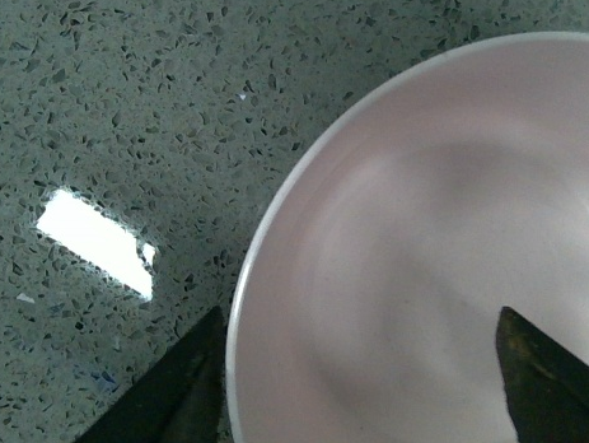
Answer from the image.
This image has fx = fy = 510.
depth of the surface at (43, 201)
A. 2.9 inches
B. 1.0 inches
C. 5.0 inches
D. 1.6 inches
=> C. 5.0 inches
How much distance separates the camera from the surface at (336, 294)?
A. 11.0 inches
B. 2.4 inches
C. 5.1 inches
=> C. 5.1 inches
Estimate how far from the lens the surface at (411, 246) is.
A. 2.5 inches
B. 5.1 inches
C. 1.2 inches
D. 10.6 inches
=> B. 5.1 inches
